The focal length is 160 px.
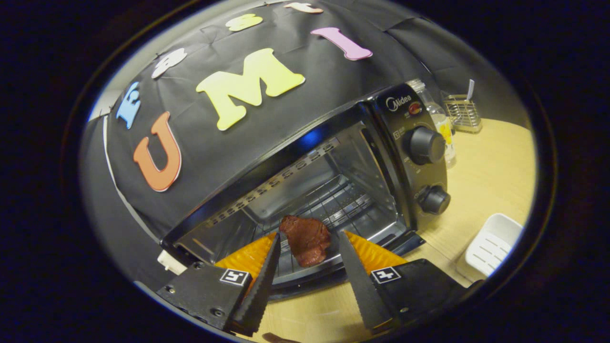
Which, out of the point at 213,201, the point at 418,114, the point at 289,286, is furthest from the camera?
the point at 289,286

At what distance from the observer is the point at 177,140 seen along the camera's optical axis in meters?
0.41

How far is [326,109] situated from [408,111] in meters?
0.42

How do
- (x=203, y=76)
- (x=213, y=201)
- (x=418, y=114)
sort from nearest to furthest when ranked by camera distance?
1. (x=418, y=114)
2. (x=213, y=201)
3. (x=203, y=76)

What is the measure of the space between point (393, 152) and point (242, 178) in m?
0.13

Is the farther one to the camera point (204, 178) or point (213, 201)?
point (204, 178)

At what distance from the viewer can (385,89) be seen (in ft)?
0.30

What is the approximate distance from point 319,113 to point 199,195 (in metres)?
0.53

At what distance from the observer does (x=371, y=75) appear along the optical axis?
444 mm

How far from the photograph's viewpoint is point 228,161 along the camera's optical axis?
0.46m

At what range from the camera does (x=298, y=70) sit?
0.42 metres

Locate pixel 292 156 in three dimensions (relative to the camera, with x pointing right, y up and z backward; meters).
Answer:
(-0.010, 0.016, -0.114)

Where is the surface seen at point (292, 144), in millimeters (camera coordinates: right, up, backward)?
(-9, 26, -111)

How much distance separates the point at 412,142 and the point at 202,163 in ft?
1.84

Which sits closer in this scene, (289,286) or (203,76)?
(289,286)

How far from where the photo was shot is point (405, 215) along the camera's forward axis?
0.462 feet

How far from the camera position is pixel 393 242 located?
146 millimetres

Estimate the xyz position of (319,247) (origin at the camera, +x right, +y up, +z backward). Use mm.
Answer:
(18, -112, -187)

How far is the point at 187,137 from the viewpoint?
1.368ft

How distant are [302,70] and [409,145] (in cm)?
51.6

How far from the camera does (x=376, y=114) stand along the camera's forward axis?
0.319 feet

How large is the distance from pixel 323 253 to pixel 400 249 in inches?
4.01

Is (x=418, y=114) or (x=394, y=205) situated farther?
(x=394, y=205)
